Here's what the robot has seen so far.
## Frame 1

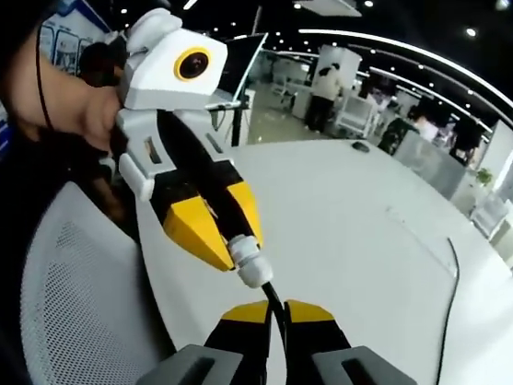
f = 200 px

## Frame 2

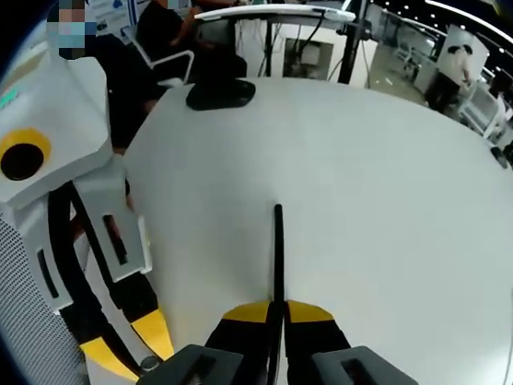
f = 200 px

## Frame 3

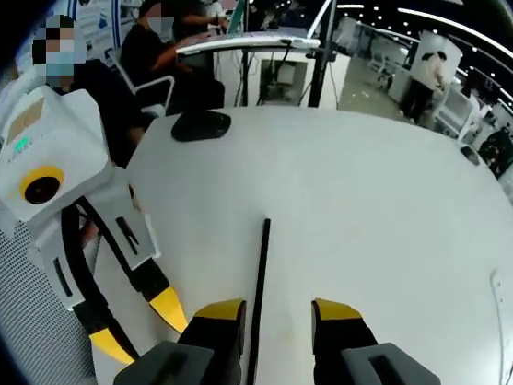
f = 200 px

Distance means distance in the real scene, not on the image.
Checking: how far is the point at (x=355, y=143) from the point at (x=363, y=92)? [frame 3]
335.2 cm

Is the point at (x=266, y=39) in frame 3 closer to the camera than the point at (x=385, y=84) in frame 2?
yes

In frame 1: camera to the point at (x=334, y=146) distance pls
81.9 cm

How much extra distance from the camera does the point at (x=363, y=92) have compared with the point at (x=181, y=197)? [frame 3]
246.6 cm

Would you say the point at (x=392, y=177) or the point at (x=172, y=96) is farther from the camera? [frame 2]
the point at (x=172, y=96)

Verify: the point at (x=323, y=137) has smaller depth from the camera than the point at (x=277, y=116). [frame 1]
yes

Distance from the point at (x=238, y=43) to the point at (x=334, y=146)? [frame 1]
59.7 cm

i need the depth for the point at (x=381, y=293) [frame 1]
26.0 cm

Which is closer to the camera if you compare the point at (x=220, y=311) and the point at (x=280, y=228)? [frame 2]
the point at (x=220, y=311)

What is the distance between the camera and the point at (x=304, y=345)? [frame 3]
12.0 cm

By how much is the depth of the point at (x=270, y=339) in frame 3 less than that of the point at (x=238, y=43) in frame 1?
41.0 cm

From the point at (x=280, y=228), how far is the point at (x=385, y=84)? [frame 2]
318.9 cm

